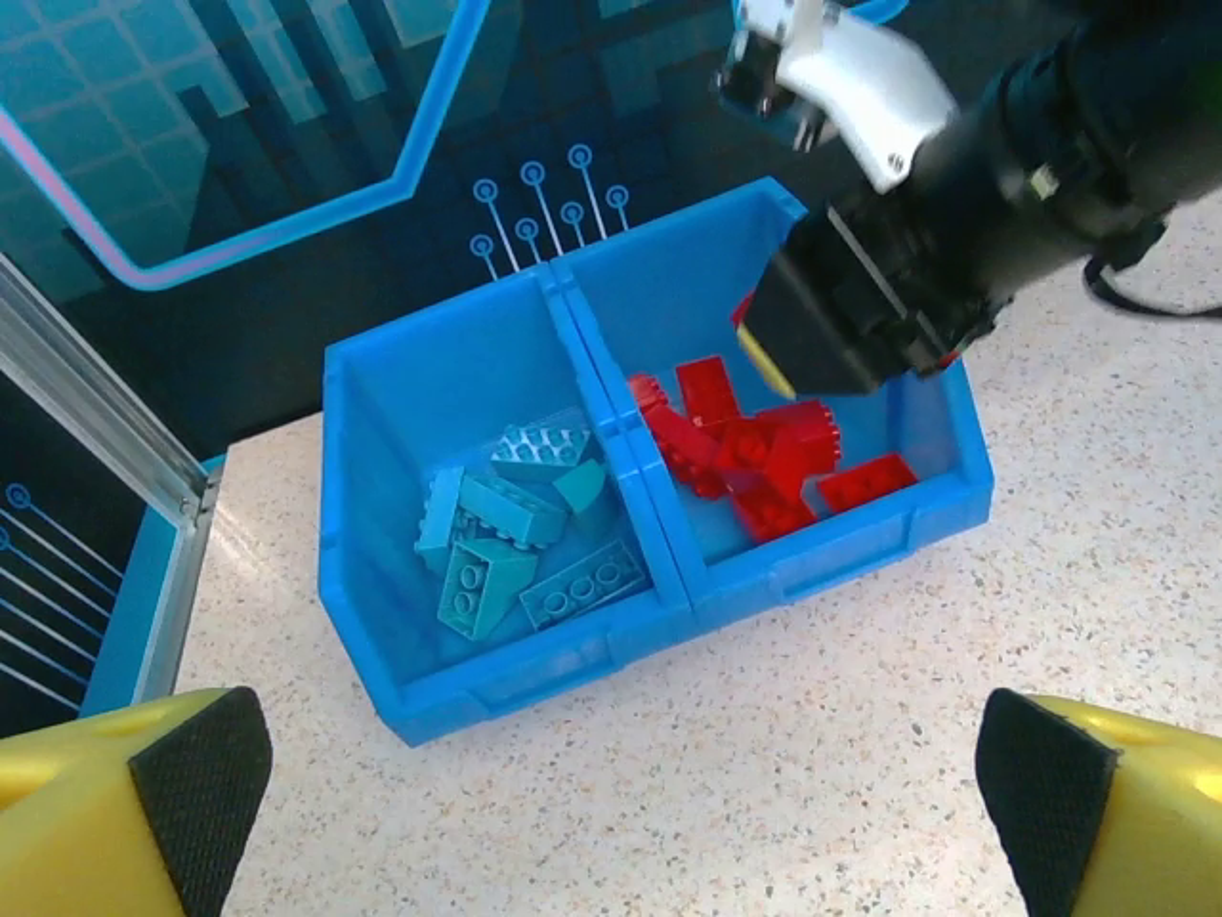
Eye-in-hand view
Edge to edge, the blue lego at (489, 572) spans 42 millimetres.
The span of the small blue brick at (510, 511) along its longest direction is 70 millimetres.
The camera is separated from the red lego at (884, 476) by 395 millimetres.
